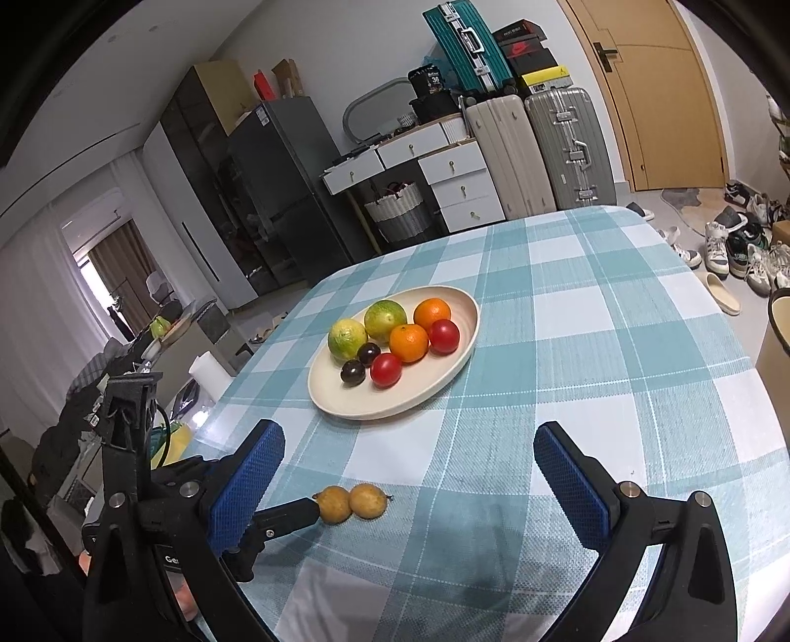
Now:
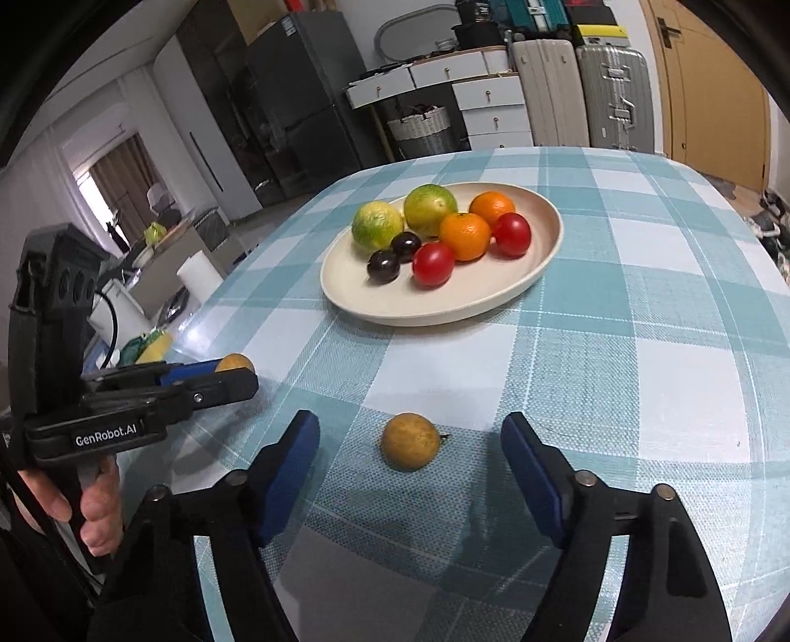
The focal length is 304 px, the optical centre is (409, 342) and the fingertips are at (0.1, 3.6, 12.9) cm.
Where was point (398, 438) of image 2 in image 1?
[359, 500]
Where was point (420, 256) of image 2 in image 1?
[375, 365]
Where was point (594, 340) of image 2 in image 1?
[501, 412]
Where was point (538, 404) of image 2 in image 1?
[455, 464]
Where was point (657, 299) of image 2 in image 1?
[562, 366]
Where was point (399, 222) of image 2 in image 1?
[362, 335]
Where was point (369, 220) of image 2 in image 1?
[339, 336]
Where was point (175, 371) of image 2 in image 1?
[214, 467]
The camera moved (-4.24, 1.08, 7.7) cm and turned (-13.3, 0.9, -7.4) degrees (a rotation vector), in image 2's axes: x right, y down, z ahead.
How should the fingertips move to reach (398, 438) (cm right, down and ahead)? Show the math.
In image 1: (359, 500)
Lens distortion: too large to triangulate
Estimated depth ≈ 12.6 cm
Right of the camera = (x − centre x) × depth / focal length = (398 − 409) × 12.6 / 304 = -0.5 cm
Down from the camera = (y − centre y) × depth / focal length = (438 − 342) × 12.6 / 304 = 4.0 cm
From the fingertips = (right, down, depth) − fingertips = (-0.5, 4.0, 12.6) − (0.1, 3.6, 12.9) = (-0.6, 0.4, -0.3) cm
Is that point where the fingertips would close? yes
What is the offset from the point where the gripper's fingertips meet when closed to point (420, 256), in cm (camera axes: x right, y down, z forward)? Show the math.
In image 1: (375, 365)
Lens distortion: small
Without the rotation = (375, 365) rotated by (13.3, -0.9, 7.4) degrees = (372, 289)
Parallax in x = 372 − 420 = -48 px
Pixels from centre = 372 − 409 = -37 px
Depth = (focal length × move right − pixels from centre × move ahead) / parallax = (304 × (-4.24) − (-37) × 7.7) / (-48) = (-1288.96 − (-284.9)) / (-48) = -1004.06 / (-48) = 20.9 cm
Right of the camera = (x − centre x) × depth / focal length = (420 − 409) × 20.9 / 304 = 0.8 cm
Down from the camera = (y − centre y) × depth / focal length = (256 − 342) × 20.9 / 304 = -5.9 cm
From the fingertips = (right, down, depth) − fingertips = (0.8, -5.9, 20.9) − (0.1, 3.6, 12.9) = (0.7, -9.5, 8.0) cm
Is that point where the fingertips would close? no
